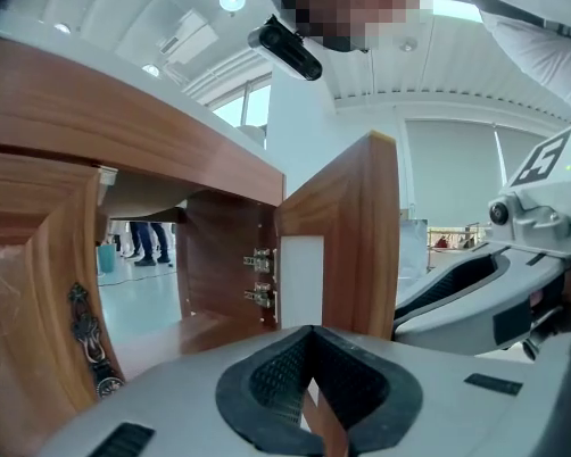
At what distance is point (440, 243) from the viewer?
6.916ft

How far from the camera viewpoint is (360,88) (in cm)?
258.8

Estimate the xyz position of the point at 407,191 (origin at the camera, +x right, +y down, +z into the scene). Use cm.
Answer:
(207.1, -68.3, 247.8)

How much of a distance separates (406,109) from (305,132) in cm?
207.2

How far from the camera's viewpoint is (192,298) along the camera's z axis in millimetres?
521

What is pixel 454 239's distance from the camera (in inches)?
77.78

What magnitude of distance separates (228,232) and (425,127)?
12.538 ft

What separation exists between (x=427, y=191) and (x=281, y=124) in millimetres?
3265

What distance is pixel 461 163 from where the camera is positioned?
204.3 cm

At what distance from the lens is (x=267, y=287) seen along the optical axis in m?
0.383

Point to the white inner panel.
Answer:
(300,277)

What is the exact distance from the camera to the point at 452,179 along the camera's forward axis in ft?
6.996

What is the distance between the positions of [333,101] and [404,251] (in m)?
3.049

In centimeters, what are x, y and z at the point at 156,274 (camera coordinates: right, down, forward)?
(-149.6, 49.2, 173.1)

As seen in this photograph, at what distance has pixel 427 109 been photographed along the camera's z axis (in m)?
2.279

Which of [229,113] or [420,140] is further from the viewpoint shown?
[229,113]

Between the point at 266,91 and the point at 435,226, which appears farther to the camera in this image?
the point at 266,91

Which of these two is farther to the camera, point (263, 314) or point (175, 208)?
point (175, 208)
